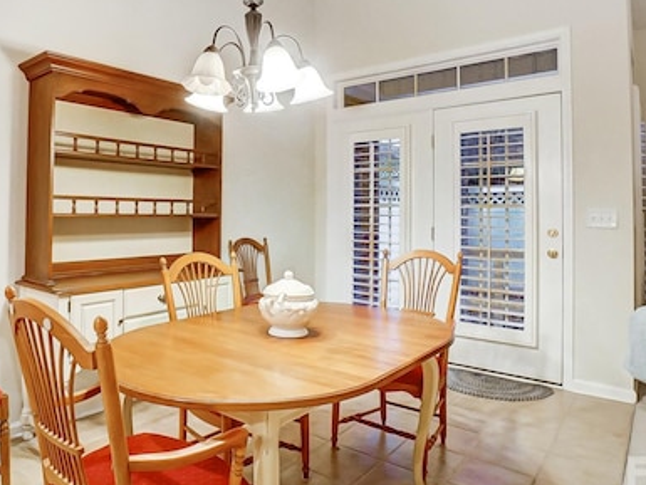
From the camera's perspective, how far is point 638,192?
3894 millimetres

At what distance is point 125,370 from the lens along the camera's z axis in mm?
1379

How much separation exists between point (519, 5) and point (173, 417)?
3.64 meters

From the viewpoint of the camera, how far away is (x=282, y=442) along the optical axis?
2.46m

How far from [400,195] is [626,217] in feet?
5.02

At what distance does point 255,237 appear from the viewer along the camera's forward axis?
13.2 ft

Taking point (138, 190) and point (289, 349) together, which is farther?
point (138, 190)

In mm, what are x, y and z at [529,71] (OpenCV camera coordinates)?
(1468, -1252, 3652)

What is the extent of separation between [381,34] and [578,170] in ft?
6.30

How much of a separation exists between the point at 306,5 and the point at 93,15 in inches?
91.1

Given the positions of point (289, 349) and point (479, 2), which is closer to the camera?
point (289, 349)

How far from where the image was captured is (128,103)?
2.81 metres

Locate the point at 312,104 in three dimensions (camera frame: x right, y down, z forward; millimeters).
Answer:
(-112, -1315, 4566)

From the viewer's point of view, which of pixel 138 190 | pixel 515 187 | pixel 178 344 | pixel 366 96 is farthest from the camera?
pixel 366 96

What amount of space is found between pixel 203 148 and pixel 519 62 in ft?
7.86

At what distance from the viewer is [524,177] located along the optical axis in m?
3.66

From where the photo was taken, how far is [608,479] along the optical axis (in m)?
2.44

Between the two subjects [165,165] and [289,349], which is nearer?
[289,349]

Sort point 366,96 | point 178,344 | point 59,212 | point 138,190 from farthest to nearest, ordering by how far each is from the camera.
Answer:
point 366,96, point 138,190, point 59,212, point 178,344

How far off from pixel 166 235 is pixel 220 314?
1388 millimetres

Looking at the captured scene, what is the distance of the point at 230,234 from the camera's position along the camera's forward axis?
3792 millimetres

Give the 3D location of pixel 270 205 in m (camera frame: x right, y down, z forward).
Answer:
(-0.46, -0.33, 4.17)

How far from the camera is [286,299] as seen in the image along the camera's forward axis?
5.88 feet
